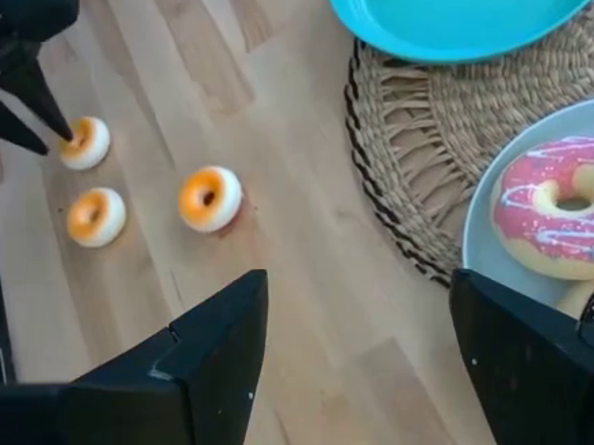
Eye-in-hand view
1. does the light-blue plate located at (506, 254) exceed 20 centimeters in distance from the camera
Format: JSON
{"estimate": true}
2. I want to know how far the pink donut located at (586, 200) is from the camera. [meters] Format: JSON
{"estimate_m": 0.221}
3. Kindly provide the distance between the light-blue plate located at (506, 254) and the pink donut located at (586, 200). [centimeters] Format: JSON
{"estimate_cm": 4.9}
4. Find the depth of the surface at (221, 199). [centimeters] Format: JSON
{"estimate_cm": 31.9}
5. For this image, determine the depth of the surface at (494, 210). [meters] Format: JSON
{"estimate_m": 0.229}
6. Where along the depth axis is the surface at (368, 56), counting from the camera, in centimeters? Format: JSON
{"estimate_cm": 32.8}
